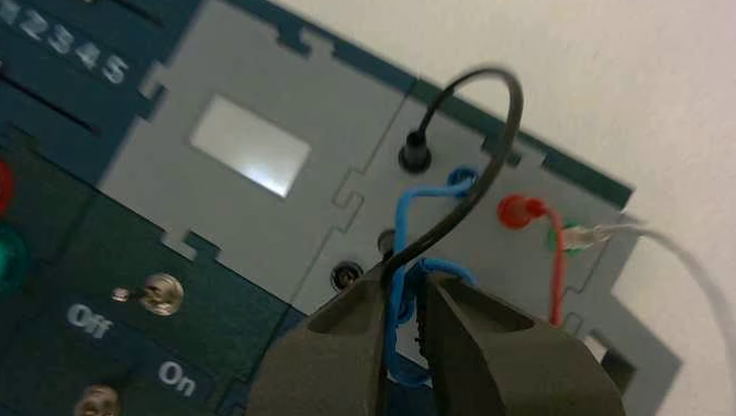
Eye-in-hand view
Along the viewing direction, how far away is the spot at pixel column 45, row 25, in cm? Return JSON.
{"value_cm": 21.1}
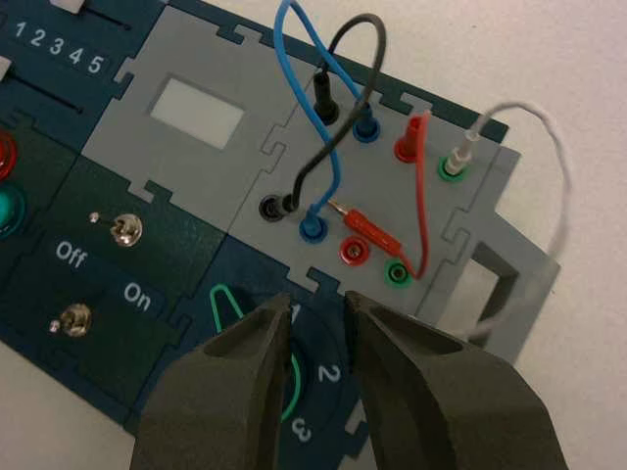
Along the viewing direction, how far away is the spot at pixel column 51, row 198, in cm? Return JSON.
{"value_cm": 22.6}
